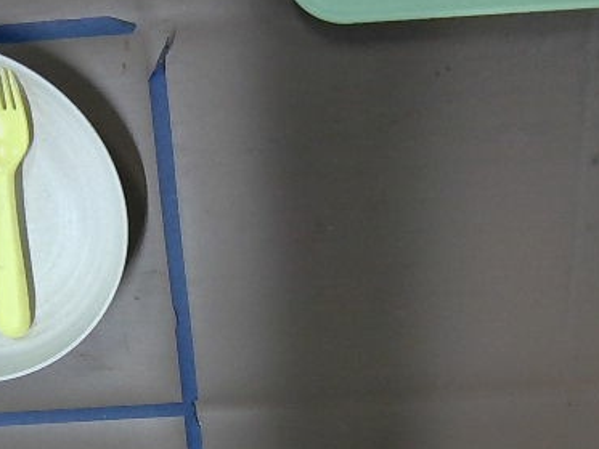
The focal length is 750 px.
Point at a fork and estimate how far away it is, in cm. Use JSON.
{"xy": [5, 108], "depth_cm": 41.1}
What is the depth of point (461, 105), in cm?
42.2
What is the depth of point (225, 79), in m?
0.419
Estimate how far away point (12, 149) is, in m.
0.419
